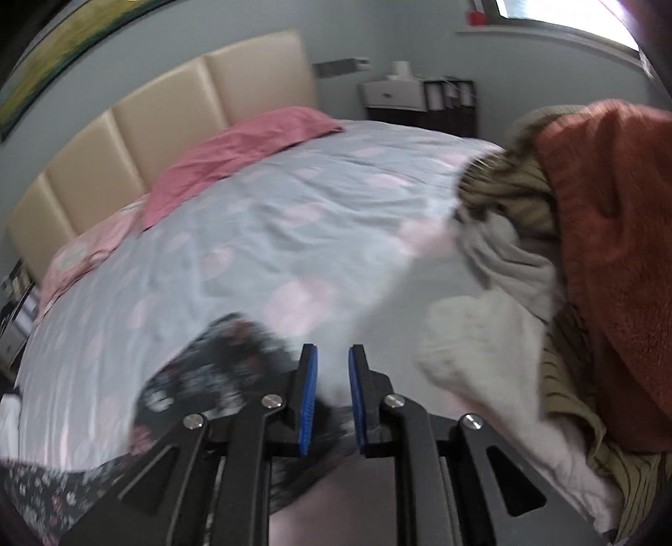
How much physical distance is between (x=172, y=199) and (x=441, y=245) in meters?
0.753

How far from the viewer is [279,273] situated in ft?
0.994

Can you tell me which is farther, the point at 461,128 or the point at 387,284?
the point at 461,128

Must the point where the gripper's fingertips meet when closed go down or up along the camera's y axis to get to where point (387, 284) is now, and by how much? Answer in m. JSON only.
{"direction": "up", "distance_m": 0.036}

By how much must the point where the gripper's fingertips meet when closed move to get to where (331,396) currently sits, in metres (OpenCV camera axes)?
(-0.002, 0.047, 0.052)

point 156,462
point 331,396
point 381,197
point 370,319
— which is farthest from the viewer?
point 381,197

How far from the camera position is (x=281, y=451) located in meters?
0.064

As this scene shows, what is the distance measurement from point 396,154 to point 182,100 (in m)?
0.936

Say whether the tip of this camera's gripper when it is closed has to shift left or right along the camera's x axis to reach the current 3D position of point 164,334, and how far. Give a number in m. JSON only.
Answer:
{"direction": "left", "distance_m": 0.219}

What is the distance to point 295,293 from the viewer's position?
0.886 ft

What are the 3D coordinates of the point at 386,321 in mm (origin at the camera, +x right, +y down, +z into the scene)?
(46, 32, 216)

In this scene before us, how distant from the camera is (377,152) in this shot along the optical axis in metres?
0.525

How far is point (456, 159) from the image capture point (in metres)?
0.431

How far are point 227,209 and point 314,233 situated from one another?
0.265 metres

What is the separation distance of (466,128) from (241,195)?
1149mm

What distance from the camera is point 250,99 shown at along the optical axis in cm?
87.2

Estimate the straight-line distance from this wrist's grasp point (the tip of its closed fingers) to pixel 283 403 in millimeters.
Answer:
57

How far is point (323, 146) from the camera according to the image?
0.648 m

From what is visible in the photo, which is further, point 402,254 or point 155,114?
point 155,114

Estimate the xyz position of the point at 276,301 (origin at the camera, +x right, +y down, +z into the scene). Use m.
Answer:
(-0.060, 0.018, 0.270)

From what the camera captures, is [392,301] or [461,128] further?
[461,128]

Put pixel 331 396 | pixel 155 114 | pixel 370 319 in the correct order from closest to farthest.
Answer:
pixel 331 396 < pixel 370 319 < pixel 155 114

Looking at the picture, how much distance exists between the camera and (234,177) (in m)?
0.656

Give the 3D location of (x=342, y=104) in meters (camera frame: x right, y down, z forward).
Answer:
(0.049, -0.952, 1.133)

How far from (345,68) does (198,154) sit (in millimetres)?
930

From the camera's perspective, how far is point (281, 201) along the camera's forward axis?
445 millimetres

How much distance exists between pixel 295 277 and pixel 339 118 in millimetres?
1245
